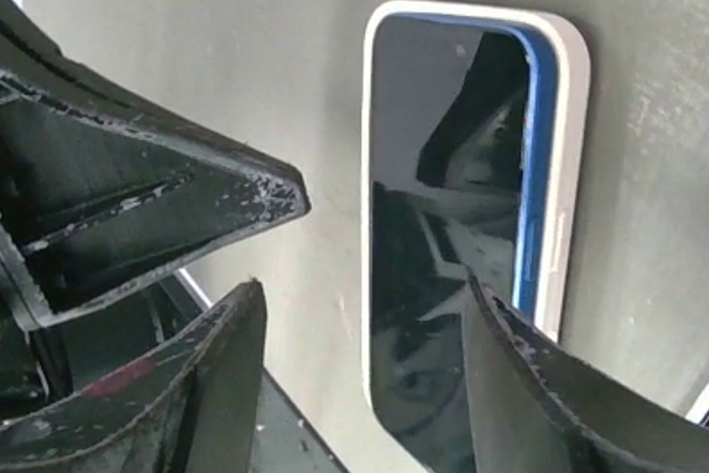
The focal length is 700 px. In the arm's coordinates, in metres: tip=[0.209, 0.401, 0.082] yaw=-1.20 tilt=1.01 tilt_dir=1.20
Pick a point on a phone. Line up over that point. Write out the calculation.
Phone: at (477, 88)
Spot straight below the gripper: (527, 243)
Offset right in the image ≈ -0.017 m
Offset up in the image ≈ 0.040 m
Image right, in the arm's axes = (cos(yaw), sin(yaw)) = (cos(-1.20), sin(-1.20)) = (0.362, -0.932)
Image up, in the arm's axes = (-sin(yaw), cos(yaw)) = (0.932, 0.362)
Move = offset right × image right + offset up × image up = -0.017 × (0.362, -0.932) + 0.040 × (0.932, 0.362) = (0.031, 0.030) m
New position = tip + move = (0.209, 0.401) + (0.031, 0.030) = (0.240, 0.431) m
Distance to move = √(0.031² + 0.030²) = 0.043 m
Lined up before moving (within 0.02 m)? 0.043 ≥ 0.02, so no
